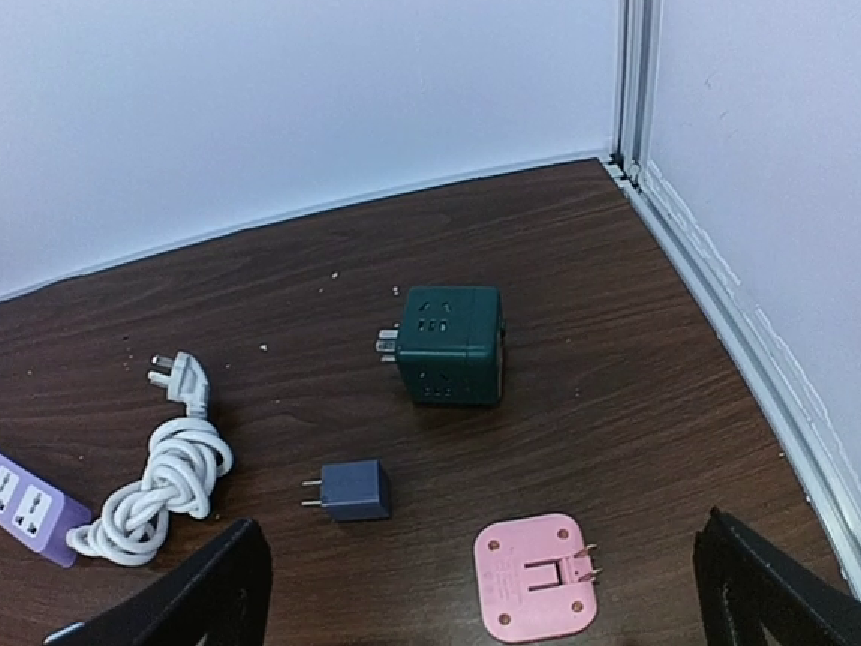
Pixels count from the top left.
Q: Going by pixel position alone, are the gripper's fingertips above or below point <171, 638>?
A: above
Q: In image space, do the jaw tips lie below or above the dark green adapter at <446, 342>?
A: below
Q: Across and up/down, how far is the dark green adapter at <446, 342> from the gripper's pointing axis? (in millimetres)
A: left: 18 mm, down: 56 mm
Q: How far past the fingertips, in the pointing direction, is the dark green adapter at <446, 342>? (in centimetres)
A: 18 cm
